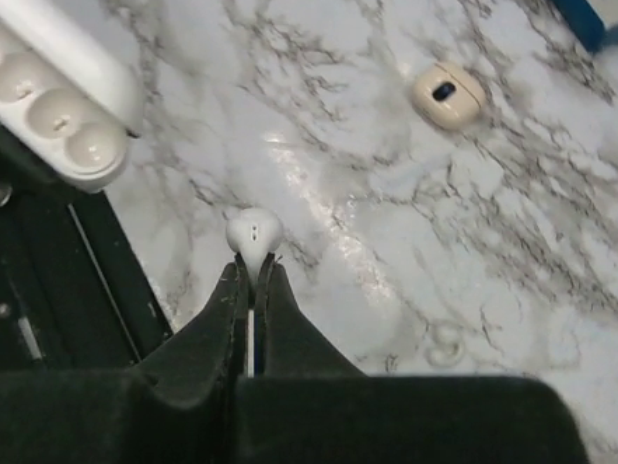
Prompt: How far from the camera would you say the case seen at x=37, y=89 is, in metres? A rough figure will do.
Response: Around 0.16 m.

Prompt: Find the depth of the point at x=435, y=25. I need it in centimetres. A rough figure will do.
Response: Around 46 cm.

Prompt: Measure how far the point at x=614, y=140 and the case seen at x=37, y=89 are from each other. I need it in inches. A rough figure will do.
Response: Around 16 in.

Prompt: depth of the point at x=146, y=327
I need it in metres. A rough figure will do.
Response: Around 0.41 m.

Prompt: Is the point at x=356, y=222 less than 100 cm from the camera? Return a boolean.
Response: True

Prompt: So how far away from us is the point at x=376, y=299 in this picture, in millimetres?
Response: Around 400 mm.

